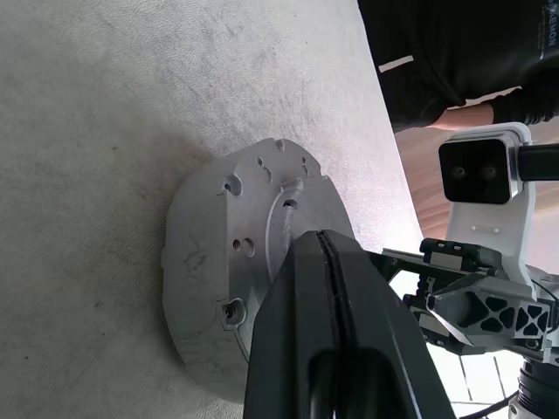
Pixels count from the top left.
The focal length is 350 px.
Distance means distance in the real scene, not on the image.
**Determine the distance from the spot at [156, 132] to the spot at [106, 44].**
approx. 31 mm

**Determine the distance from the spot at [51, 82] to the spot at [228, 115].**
approx. 82 mm

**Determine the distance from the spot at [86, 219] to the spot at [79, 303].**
approx. 22 mm

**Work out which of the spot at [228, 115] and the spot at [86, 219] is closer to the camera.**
the spot at [86, 219]

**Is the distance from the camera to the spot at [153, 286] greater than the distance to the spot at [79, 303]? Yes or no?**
yes

